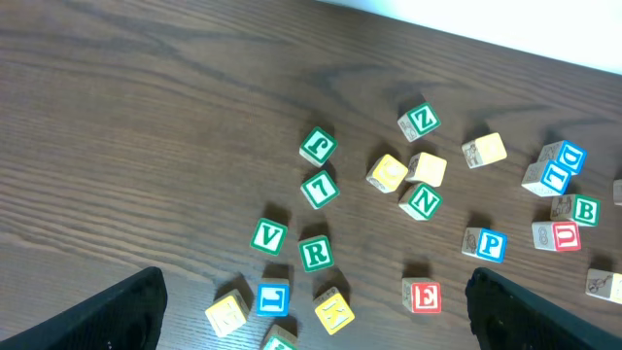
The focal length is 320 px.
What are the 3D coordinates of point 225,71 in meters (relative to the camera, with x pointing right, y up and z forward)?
(-0.103, 0.122, 0.371)

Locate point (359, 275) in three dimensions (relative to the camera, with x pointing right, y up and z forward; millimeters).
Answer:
(51, -111, 349)

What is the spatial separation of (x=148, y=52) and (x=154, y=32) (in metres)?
0.03

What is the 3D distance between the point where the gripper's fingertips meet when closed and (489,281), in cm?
5.0

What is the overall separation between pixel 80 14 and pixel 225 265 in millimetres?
341

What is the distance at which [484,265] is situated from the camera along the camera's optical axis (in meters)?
0.36

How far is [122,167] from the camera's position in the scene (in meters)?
0.35

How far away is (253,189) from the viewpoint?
1.159ft

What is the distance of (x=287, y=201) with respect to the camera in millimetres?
354

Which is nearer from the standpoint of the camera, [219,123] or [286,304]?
[286,304]

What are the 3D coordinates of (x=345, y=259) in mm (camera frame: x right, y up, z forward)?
(36, -93, 350)

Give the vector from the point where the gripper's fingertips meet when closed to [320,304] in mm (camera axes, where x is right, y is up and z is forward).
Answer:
(8, -95, 218)

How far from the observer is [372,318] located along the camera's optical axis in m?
0.34

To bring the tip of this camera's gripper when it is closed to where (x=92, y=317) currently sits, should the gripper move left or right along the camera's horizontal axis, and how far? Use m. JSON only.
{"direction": "left", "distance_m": 0.047}

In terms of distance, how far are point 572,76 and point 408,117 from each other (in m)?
0.25

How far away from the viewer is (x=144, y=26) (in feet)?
1.22

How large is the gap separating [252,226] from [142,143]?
154 mm

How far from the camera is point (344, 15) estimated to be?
39.2cm

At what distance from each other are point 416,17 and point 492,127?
16.6 centimetres

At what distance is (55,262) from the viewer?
32.7 centimetres

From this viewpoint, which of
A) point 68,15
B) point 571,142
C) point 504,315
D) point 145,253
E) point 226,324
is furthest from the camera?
point 571,142

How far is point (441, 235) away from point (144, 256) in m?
0.33

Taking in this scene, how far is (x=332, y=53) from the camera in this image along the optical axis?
0.38m

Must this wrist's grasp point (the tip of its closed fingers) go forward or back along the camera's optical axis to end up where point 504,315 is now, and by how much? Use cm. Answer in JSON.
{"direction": "back", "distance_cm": 2.0}

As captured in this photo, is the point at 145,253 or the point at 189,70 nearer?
the point at 145,253

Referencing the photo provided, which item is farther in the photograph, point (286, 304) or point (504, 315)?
point (286, 304)

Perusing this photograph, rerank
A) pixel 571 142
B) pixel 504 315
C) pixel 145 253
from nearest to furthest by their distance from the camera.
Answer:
pixel 504 315, pixel 145 253, pixel 571 142
